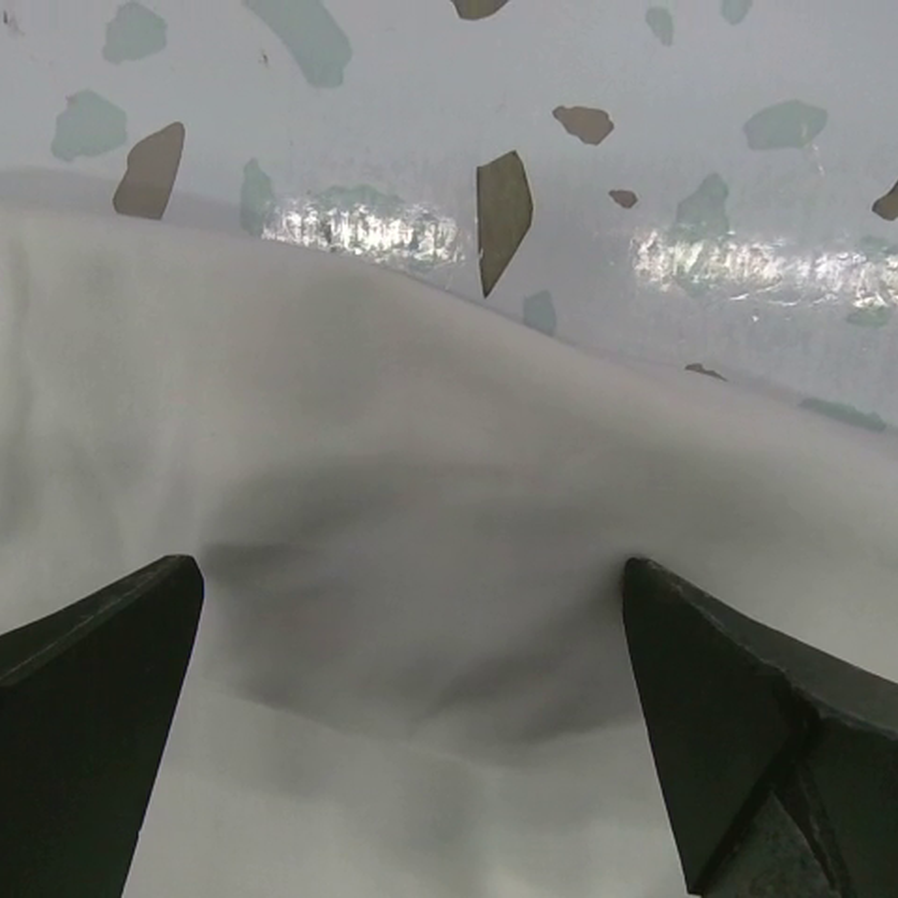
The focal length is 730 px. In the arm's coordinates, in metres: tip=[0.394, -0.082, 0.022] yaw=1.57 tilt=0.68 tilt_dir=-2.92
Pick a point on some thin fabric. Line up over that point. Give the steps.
Thin fabric: pixel (410, 487)
Going straight down, the gripper lands at: (413, 568)
Error right in the image ≈ 0.000 m
Error up in the image ≈ 0.017 m
Image right, in the arm's axes = (cos(yaw), sin(yaw)) = (cos(1.57), sin(1.57)) = (0.001, 1.000)
Image up, in the arm's axes = (-sin(yaw), cos(yaw)) = (-1.000, 0.001)
Move = error right * image right + error up * image up = 0.000 * (0.001, 1.000) + 0.017 * (-1.000, 0.001) = (-0.017, 0.000) m
Target = tip + move = (0.394, -0.082) + (-0.017, 0.000) = (0.377, -0.082) m
Distance to move = sqrt((-0.017)^2 + 0.000^2) = 0.017 m
Lined up already (within 0.02 m)? 0.017 < 0.02, so yes
